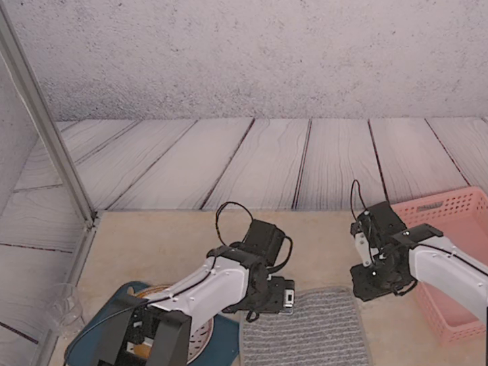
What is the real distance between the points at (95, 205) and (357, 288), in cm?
72.2
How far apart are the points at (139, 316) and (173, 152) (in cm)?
64.2
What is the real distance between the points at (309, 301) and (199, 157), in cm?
41.3
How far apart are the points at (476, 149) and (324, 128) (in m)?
0.35
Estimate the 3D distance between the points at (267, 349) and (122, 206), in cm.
55.7
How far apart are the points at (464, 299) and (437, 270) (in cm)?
5.7
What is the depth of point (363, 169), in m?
1.18
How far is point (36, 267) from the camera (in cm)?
104.9
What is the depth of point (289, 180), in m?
1.20
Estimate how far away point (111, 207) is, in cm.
126.8
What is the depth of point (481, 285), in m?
0.64
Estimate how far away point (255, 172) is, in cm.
118.3
